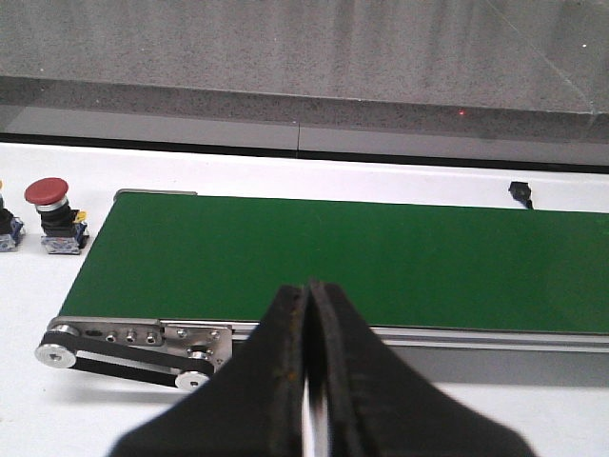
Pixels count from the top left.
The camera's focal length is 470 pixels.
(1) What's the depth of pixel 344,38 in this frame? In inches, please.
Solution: I'd estimate 29.9 inches.
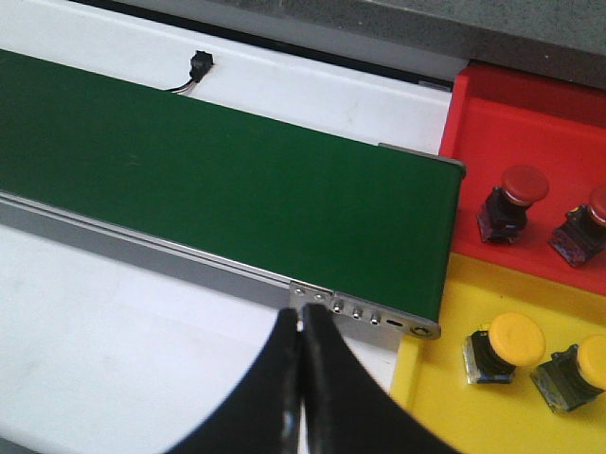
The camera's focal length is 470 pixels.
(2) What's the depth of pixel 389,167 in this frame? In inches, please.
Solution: I'd estimate 15.8 inches.
